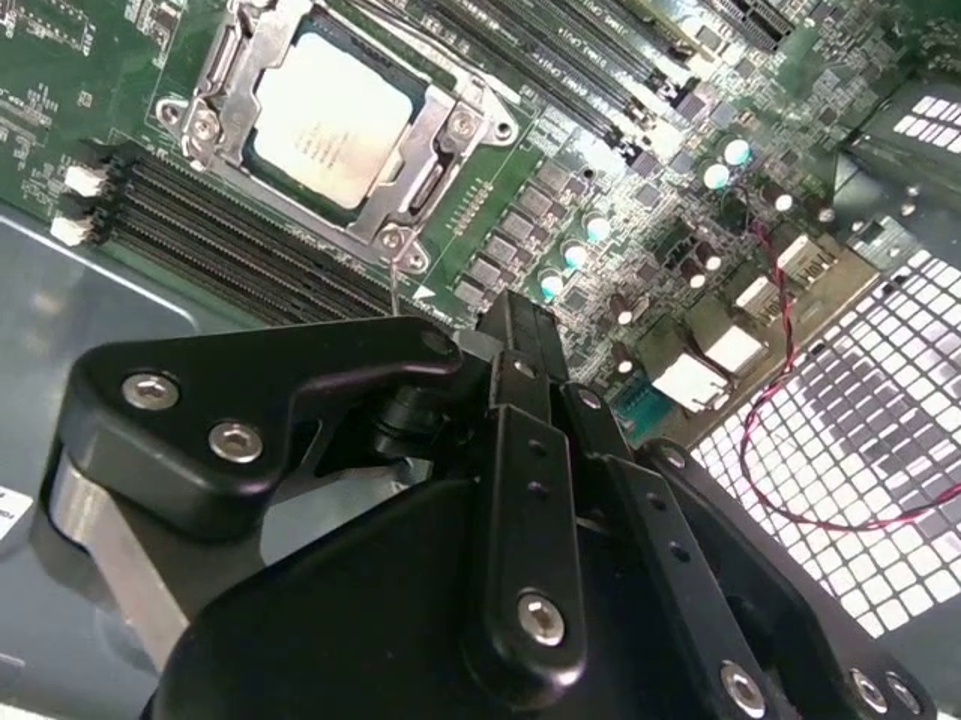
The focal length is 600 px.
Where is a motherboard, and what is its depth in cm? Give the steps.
Pixel: (298, 161)
Edge pixels: (41, 219), (834, 219)
Size in the image = 834 − 41 = 793 px
Physical size ≈ 28.2 cm
Distance = focal length × physical size / size in the image = 600 × 28.2 / 793 = 21.3 cm
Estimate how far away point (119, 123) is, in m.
0.20
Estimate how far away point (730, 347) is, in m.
0.21
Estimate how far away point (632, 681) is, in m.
0.07
